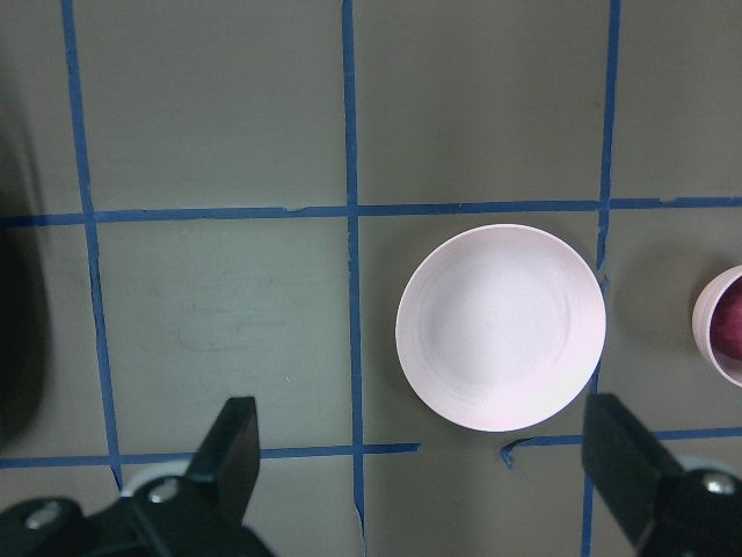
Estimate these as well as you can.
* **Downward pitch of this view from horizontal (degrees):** 80
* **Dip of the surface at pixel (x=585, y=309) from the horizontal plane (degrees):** 42
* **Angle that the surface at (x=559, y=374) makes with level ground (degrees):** 37
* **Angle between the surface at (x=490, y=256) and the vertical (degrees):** 73
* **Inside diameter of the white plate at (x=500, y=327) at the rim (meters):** 0.186
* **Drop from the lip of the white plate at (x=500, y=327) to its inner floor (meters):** 0.022
